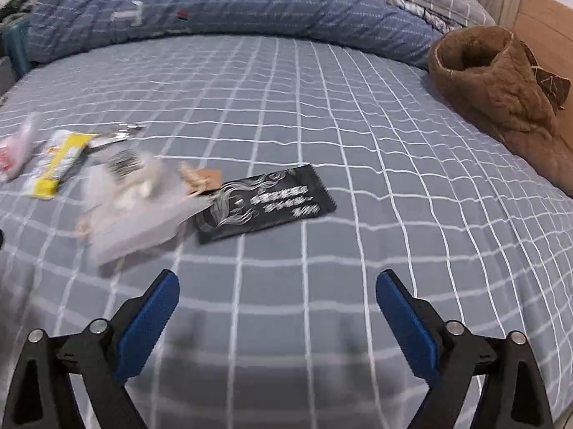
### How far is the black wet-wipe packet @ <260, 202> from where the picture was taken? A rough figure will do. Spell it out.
twenty-two centimetres

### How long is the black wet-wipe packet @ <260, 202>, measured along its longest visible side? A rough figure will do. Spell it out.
twelve centimetres

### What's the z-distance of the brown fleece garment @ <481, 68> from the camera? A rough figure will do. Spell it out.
thirty-seven centimetres

